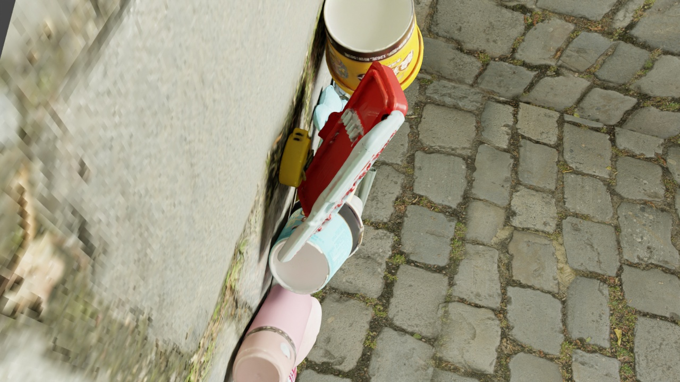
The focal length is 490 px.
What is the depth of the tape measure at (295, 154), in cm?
51.3
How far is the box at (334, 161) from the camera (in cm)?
51.4
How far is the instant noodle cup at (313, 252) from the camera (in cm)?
63.3
